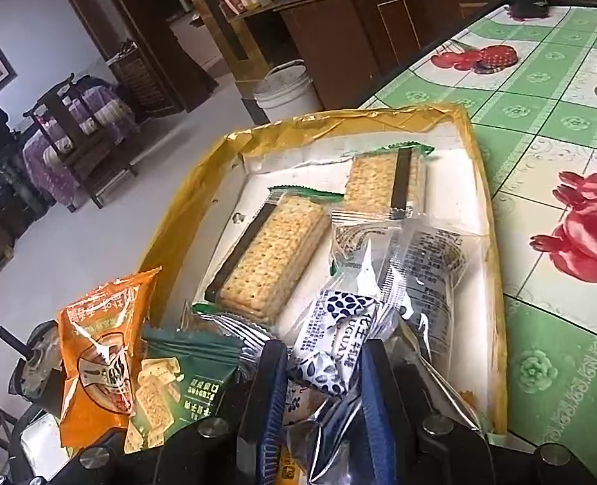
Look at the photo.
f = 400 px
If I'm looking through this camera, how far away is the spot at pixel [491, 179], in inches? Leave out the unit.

9.1

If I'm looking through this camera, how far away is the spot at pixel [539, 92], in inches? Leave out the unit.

10.8

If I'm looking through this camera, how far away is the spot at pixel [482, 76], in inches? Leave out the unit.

12.8

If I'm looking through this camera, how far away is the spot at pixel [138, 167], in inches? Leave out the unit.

116.3

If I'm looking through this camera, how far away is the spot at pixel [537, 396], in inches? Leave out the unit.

5.2

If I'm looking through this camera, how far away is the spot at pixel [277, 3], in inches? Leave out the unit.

57.9

